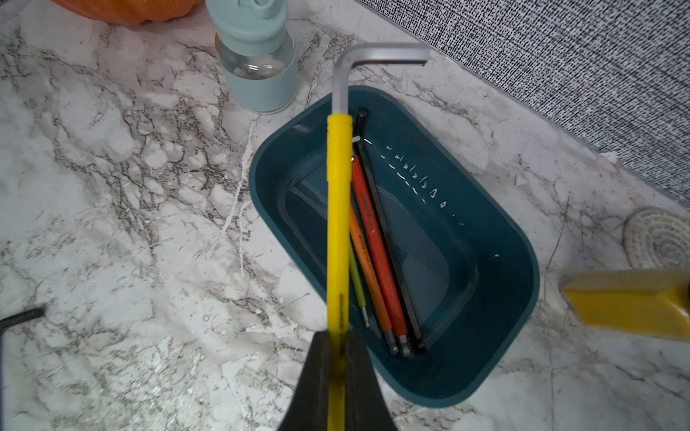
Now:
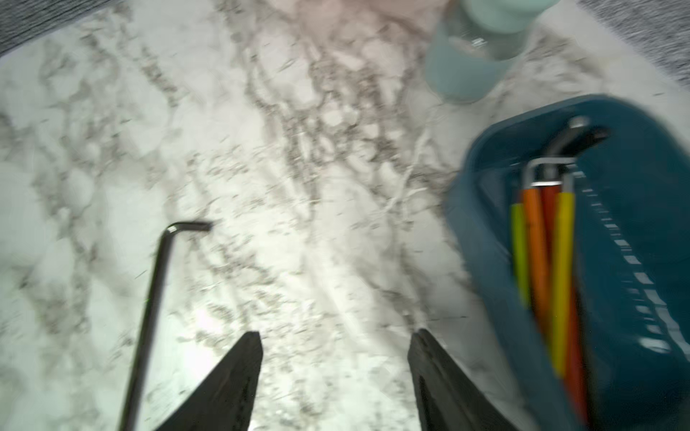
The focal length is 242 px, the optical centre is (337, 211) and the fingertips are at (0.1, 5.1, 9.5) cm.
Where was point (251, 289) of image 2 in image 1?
[104, 353]
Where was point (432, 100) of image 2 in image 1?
[249, 116]
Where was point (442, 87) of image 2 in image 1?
[248, 105]
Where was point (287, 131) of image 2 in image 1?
[111, 186]
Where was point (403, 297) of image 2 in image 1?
[254, 299]
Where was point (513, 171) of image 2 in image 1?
[322, 158]
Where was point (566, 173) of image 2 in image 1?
[360, 148]
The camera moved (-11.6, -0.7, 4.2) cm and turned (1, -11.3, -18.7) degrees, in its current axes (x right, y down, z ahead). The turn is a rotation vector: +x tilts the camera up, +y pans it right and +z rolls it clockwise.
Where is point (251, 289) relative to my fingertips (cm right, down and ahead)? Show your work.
In image 1: (104, 353)
Lens distortion: small
With the camera's turn undone = (104, 353) rotated by (-1, 11.3, 18.7) degrees = (154, 273)
Parallax in x = 154 - 251 = -97 px
Pixels from centre = 154 - 337 = -183 px
Depth = (focal length * move right - pixels from centre * move ahead) / parallax = (242 * (-11.6) - (-183) * 4.2) / (-97) = (-2807.2 - (-768.6)) / (-97) = -2038.6 / (-97) = 21.0 cm
Right of the camera ≈ -7.5 cm
Down from the camera ≈ 6.4 cm
Offset = (right, down, depth) - fingertips = (-7.5, 6.4, 21.0) - (0.1, 5.1, 9.5) = (-7.6, 1.3, 11.5) cm
Would the fingertips close on that exact spot? no
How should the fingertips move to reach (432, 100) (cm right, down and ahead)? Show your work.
In image 1: (249, 116)
Lens distortion: small
With the camera's turn undone = (249, 116) rotated by (-1, 11.3, 18.7) degrees = (332, 110)
Parallax in x = 332 - 432 = -100 px
Pixels from centre = 332 - 337 = -5 px
Depth = (focal length * move right - pixels from centre * move ahead) / parallax = (242 * (-11.6) - (-5) * 4.2) / (-100) = (-2807.2 - (-21)) / (-100) = -2786.2 / (-100) = 27.9 cm
Right of the camera ≈ 11.0 cm
Down from the camera ≈ -12.0 cm
Offset = (right, down, depth) - fingertips = (11.0, -12.0, 27.9) - (0.1, 5.1, 9.5) = (10.9, -17.1, 18.4) cm
Would the fingertips close on that exact spot? no
